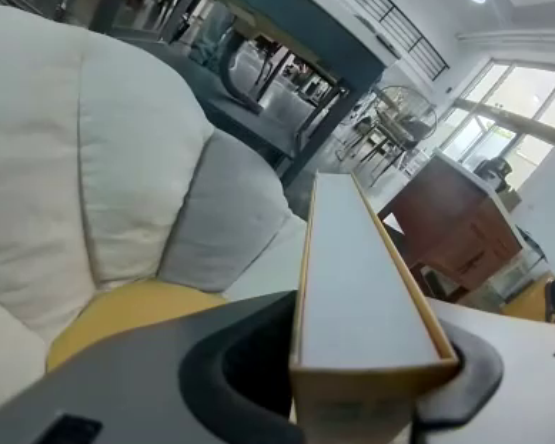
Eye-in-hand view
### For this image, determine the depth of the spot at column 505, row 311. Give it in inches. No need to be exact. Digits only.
71

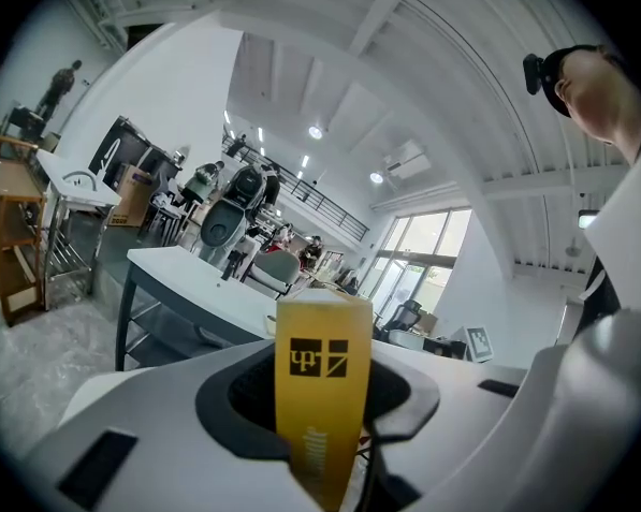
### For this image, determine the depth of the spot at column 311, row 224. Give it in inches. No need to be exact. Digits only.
252

